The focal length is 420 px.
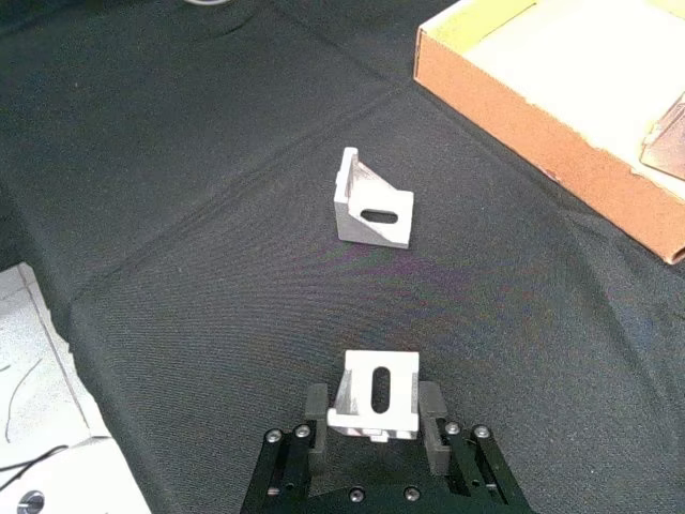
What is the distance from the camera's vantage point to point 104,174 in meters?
0.273

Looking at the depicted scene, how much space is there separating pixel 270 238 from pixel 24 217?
0.159m

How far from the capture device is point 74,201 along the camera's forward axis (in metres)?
0.264

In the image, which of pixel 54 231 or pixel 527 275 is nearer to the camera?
pixel 527 275

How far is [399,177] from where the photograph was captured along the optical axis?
0.262 metres

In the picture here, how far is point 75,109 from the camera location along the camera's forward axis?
0.300 m

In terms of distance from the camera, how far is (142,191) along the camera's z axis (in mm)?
265

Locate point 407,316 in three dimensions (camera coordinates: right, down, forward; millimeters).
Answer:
(34, 31, 221)

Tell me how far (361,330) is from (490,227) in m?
0.097

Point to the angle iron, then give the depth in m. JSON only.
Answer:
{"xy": [377, 393], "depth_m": 0.204}

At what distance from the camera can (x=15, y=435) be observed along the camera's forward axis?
0.899 metres

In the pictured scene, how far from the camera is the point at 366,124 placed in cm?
28.2

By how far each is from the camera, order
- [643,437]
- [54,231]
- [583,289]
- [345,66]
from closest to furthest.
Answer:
[643,437], [583,289], [54,231], [345,66]

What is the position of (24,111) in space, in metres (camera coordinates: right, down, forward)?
(-0.229, -0.105, 0.301)

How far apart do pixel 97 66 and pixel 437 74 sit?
0.835 feet

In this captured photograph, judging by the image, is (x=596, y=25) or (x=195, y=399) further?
(x=596, y=25)

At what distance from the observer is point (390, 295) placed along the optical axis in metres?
0.227

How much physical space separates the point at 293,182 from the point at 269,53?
125 millimetres
